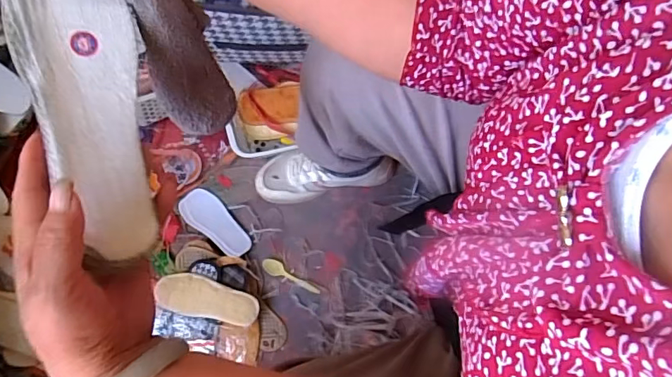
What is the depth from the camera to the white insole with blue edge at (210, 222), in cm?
83.3
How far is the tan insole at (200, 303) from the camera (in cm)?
75.8
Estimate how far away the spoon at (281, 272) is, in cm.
81.1
